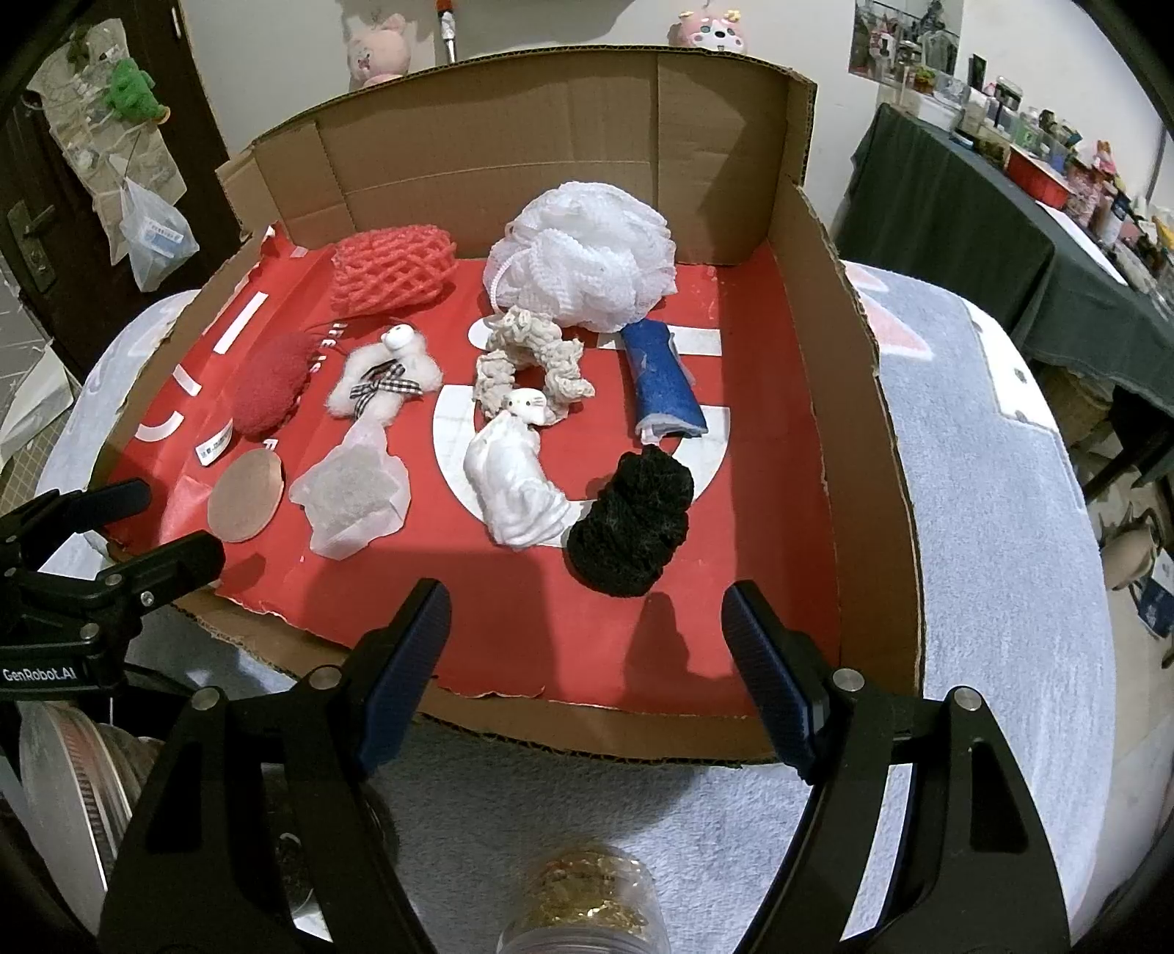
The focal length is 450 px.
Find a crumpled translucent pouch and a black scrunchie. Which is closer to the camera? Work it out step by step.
Crumpled translucent pouch: at (354, 492), depth ≈ 16.6 cm
Black scrunchie: at (635, 525), depth ≈ 14.3 cm
Compare the depths: 14.3 < 16.6
Closer: black scrunchie
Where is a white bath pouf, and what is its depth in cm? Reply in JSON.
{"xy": [588, 254], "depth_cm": 18.7}
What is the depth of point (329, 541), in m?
0.160
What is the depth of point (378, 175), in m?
0.227
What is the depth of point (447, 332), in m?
0.239
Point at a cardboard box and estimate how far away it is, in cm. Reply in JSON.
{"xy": [866, 412], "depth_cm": 11.6}
